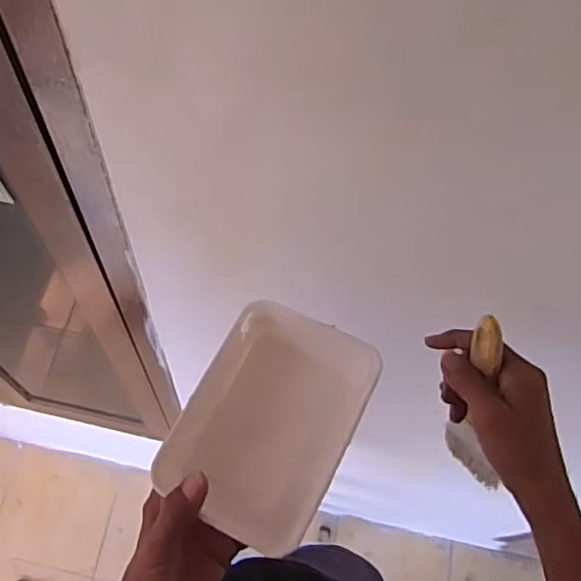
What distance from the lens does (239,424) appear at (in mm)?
476

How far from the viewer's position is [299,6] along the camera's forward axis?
1.13m

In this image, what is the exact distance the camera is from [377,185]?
1.22 metres

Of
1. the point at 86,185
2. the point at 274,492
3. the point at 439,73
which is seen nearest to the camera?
the point at 274,492

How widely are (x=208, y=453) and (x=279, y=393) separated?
7.3 cm

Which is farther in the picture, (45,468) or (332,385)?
(45,468)

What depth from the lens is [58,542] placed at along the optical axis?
84.65 inches

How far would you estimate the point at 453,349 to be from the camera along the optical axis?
0.52 meters

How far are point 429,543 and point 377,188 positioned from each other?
146.7 centimetres

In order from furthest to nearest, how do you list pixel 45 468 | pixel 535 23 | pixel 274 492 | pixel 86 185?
pixel 45 468, pixel 535 23, pixel 86 185, pixel 274 492

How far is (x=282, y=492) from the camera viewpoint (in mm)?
453

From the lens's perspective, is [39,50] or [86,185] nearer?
[39,50]

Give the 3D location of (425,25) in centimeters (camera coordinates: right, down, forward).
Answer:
(21.5, -42.7, 105.5)

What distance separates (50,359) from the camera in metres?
2.49

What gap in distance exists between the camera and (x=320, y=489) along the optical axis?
1.387 ft

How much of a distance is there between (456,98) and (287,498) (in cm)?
81.8

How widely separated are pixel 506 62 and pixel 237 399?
0.75 m

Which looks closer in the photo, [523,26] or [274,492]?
[274,492]

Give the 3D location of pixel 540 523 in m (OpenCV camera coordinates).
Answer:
(0.178, 0.169, 0.464)

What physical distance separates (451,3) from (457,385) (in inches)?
28.85

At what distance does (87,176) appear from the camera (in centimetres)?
62.1

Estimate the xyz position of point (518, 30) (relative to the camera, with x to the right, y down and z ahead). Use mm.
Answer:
(324, -373, 955)

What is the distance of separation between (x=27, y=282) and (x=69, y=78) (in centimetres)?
223.0
